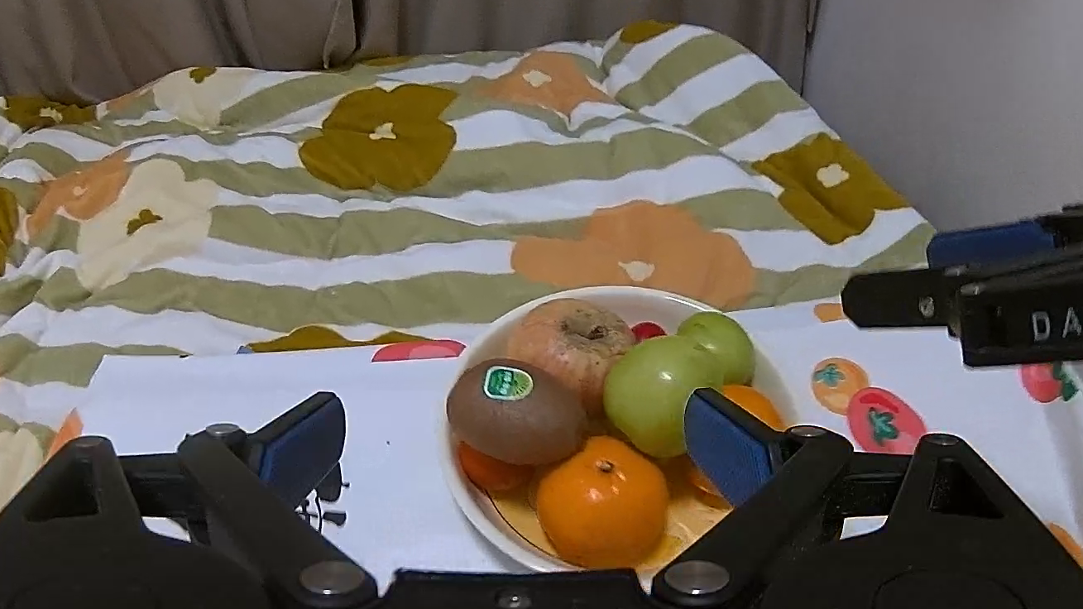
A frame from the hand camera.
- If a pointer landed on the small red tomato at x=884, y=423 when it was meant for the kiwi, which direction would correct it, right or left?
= left
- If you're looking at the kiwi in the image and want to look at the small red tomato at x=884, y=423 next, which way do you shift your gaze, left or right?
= right
